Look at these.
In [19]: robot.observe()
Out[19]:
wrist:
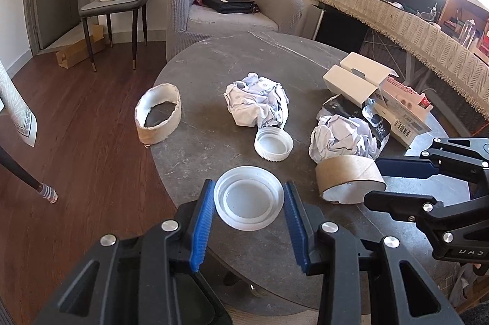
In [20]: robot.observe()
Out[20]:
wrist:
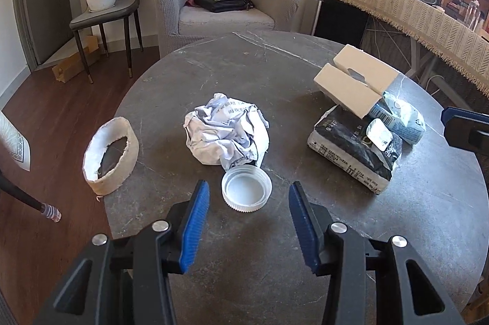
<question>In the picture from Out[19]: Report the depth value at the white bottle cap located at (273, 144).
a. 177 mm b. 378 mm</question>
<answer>a. 177 mm</answer>
